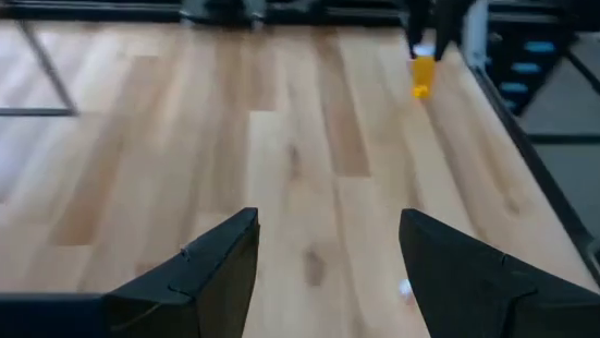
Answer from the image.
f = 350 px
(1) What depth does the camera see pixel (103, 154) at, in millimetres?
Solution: 374 mm
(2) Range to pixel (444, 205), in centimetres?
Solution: 35.5 cm
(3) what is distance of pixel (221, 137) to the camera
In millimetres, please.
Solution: 397 mm
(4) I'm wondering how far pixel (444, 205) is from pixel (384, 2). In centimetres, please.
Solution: 38.7 cm
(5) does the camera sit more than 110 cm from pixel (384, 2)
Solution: no
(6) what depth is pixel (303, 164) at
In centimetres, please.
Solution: 38.0 cm
